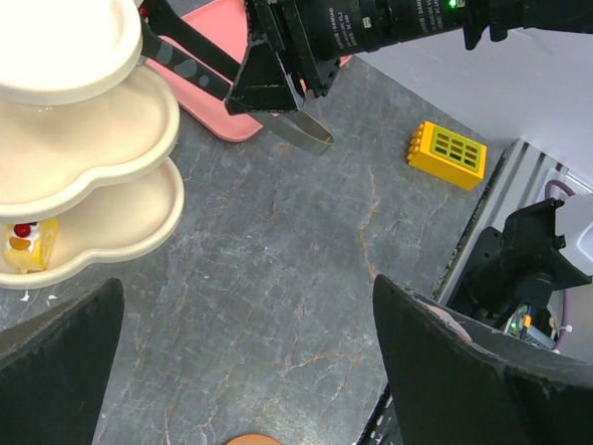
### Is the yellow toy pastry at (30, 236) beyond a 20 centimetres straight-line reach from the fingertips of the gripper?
Yes.

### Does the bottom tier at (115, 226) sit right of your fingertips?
No.

